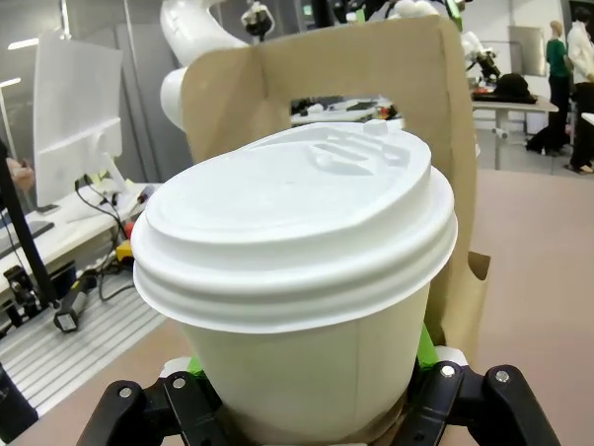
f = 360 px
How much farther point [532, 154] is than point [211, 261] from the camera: 372.2 centimeters.
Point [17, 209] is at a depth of 40.8 centimeters.
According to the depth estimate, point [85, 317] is 60.9 centimeters from the camera.
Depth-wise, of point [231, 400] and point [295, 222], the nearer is point [295, 222].
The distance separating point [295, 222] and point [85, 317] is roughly 71.0 centimeters.
